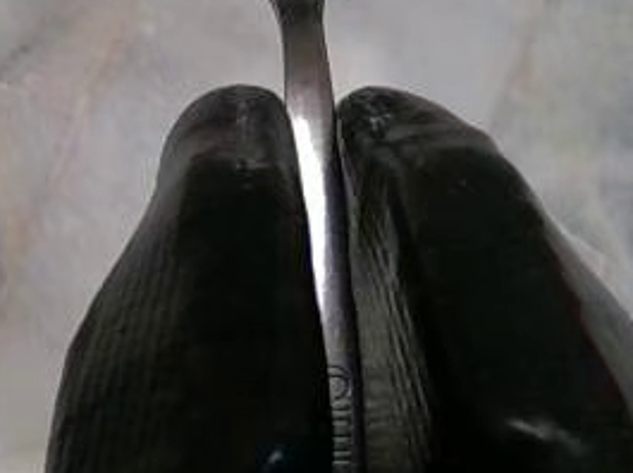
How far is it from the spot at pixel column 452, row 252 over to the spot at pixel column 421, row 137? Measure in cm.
That's roughly 1.5 centimeters.

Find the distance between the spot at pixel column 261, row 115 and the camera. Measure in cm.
8.3 centimeters.

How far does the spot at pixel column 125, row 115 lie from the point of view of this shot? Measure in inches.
It's roughly 25.6 inches from the lens.

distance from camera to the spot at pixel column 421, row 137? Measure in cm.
I'd say 8.0 centimeters.

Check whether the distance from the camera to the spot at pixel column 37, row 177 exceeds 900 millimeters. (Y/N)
N

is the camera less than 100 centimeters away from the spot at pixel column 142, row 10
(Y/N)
Y

